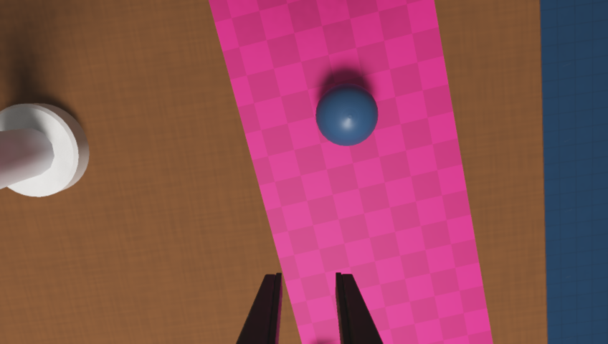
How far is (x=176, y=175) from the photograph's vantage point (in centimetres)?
40.9

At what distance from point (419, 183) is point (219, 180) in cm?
20.4

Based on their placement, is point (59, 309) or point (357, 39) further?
point (59, 309)

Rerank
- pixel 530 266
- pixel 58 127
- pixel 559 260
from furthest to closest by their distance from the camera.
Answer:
pixel 559 260, pixel 530 266, pixel 58 127

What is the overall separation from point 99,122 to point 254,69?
0.16 m

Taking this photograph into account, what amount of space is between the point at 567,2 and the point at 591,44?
14.1 centimetres

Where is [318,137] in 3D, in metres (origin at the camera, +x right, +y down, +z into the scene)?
(0.015, -0.035, 0.398)

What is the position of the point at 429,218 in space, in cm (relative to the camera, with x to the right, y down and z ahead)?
(12.9, 4.8, 41.3)

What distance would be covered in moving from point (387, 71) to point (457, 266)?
0.22 metres

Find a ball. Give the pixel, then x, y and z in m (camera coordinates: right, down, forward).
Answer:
(346, 115), at (0.036, -0.048, 0.337)

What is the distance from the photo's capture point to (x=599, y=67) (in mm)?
1167

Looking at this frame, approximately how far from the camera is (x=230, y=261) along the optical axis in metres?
0.43

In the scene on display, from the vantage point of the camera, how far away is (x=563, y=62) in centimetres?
116.5

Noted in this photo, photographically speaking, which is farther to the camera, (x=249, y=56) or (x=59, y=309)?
(x=59, y=309)

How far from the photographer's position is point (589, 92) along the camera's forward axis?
1.18m

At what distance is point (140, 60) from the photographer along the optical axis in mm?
387

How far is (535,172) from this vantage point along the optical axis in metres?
0.41

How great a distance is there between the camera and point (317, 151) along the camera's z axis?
1.315ft
